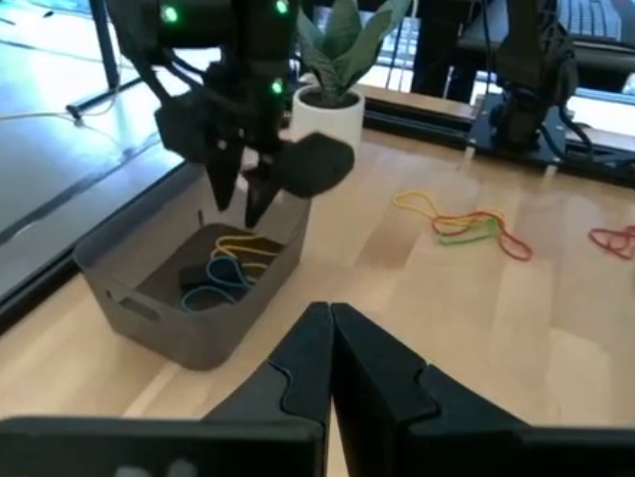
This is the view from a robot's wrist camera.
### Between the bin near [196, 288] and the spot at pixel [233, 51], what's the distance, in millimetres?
Around 215 millimetres.

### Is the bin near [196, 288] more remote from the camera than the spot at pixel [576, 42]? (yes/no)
no

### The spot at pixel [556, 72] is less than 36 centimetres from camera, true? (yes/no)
no

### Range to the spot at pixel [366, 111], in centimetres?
About 76.6 centimetres.

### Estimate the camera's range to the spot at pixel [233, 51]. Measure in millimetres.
The spot at pixel [233, 51] sits about 339 millimetres away.

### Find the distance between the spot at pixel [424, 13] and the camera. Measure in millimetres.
953 millimetres, roughly.

